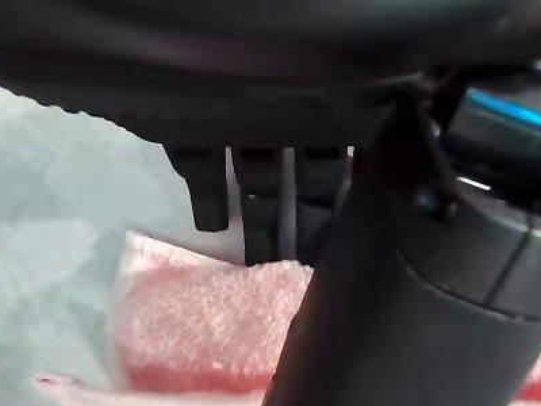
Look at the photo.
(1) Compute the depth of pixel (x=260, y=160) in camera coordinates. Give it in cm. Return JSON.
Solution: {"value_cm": 14.2}
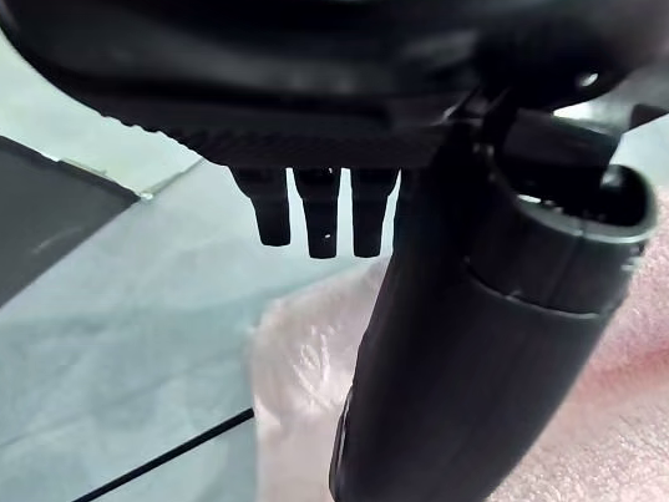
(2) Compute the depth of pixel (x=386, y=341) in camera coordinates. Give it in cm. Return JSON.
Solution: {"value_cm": 6.8}
